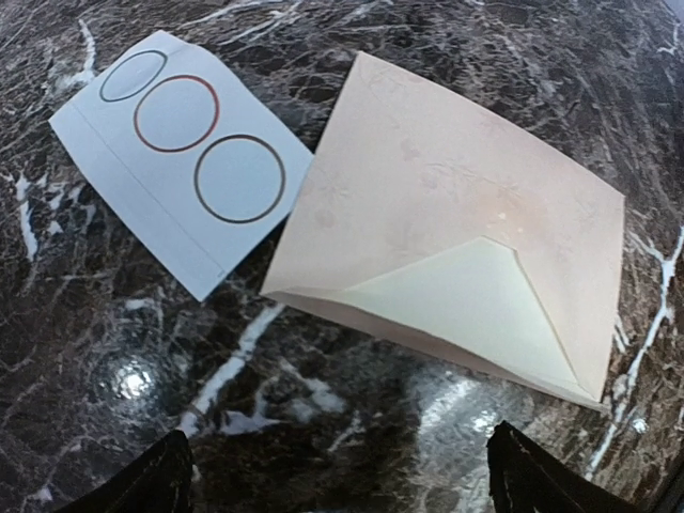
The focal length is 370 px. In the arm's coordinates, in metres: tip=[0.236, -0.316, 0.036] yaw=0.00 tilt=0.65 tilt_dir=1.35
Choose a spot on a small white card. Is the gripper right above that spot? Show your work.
Small white card: at (200, 170)
Going straight down, the gripper lands at: (329, 430)
Error right in the image: about -0.046 m
Error up in the image: about 0.089 m
Image right, in the arm's axes = (cos(yaw), sin(yaw)) = (cos(0.00), sin(0.00)) = (1.000, 0.000)
Image up, in the arm's axes = (-sin(yaw), cos(yaw)) = (0.000, 1.000)
Move = error right * image right + error up * image up = -0.046 * (1.000, 0.000) + 0.089 * (0.000, 1.000) = (-0.046, 0.089) m
Target = tip + move = (0.236, -0.316) + (-0.046, 0.089) = (0.190, -0.227) m
Length of the move = sqrt((-0.046)^2 + 0.089^2) = 0.100 m
Lined up (within 0.02 m)? 0.100 >= 0.02, so no
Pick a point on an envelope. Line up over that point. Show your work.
Envelope: at (445, 235)
Going straight down, the gripper lands at: (329, 430)
Error right in the image: about 0.045 m
Error up in the image: about 0.069 m
Image right, in the arm's axes = (cos(yaw), sin(yaw)) = (cos(0.00), sin(0.00)) = (1.000, 0.000)
Image up, in the arm's axes = (-sin(yaw), cos(yaw)) = (0.000, 1.000)
Move = error right * image right + error up * image up = 0.045 * (1.000, 0.000) + 0.069 * (0.000, 1.000) = (0.045, 0.069) m
Target = tip + move = (0.236, -0.316) + (0.045, 0.069) = (0.281, -0.247) m
Length of the move = sqrt(0.045^2 + 0.069^2) = 0.082 m
Lined up to begin with (within 0.02 m)? 0.082 >= 0.02, so no
